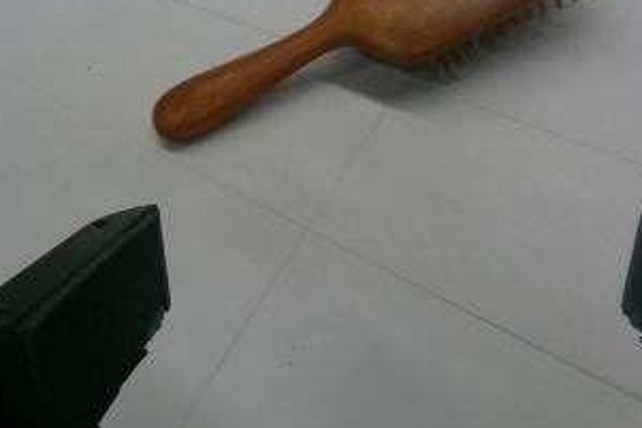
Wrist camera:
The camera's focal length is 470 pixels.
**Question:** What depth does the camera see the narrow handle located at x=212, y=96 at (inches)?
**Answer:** about 8.8 inches

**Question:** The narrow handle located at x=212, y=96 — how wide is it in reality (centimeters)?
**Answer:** about 2.1 centimeters

